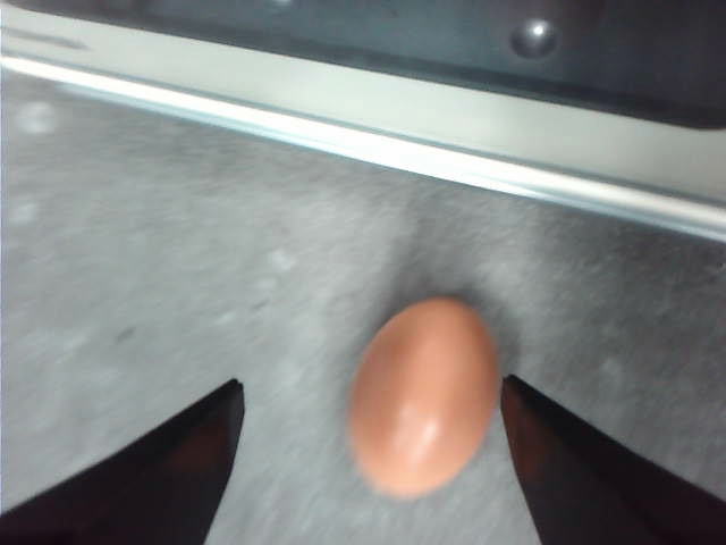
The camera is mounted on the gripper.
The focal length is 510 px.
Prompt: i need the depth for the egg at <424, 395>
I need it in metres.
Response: 0.146m from the camera.

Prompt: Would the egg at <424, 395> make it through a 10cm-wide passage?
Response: Yes

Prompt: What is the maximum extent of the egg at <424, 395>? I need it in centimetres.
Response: 6.2cm.

